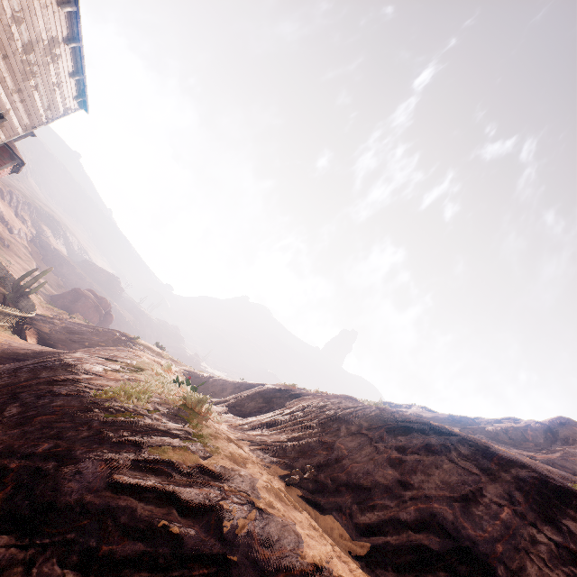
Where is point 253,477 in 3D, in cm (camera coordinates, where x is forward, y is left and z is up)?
(315, 38, -206)

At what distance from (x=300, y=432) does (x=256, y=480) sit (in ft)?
10.3

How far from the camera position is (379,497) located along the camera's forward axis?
4352 millimetres

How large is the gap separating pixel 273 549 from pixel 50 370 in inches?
182

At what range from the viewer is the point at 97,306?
4556 cm

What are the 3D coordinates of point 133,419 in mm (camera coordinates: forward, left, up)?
(3492, 1872, -1588)

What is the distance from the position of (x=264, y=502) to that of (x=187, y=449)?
41.4 inches

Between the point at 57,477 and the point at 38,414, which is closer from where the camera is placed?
the point at 57,477

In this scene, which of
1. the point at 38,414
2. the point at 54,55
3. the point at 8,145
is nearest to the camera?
the point at 38,414

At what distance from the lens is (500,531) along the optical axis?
386 cm

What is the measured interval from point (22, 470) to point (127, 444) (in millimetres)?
804

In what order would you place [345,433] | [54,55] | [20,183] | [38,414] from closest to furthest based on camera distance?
[38,414], [345,433], [54,55], [20,183]

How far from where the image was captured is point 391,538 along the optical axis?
3.74 metres

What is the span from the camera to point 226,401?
12.0m

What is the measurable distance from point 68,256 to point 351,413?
86203 mm

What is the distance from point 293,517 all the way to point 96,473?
6.05 ft

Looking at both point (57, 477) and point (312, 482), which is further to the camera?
point (312, 482)

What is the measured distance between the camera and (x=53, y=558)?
1834 mm

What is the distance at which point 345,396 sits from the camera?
929 centimetres

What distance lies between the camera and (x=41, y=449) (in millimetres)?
2725

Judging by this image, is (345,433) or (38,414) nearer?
(38,414)

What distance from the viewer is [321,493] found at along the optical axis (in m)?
4.34

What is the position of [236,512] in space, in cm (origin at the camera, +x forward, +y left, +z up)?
(251, 45, -195)
